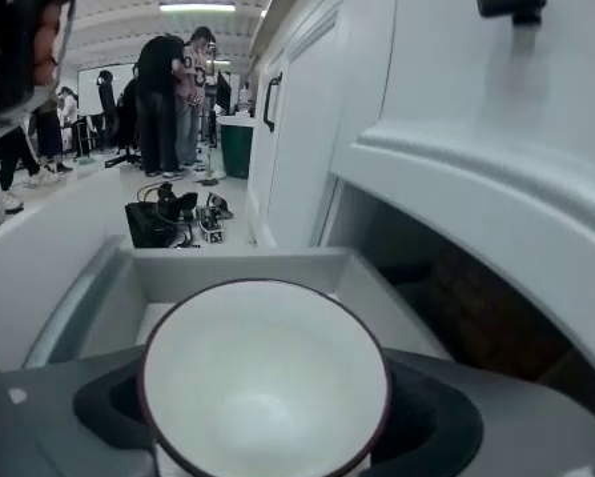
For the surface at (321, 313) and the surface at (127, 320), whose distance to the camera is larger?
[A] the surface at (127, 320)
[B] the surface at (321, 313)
A
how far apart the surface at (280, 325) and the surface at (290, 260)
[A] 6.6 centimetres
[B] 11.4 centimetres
B
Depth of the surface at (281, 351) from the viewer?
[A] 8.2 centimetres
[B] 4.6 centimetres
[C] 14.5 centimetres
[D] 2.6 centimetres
A
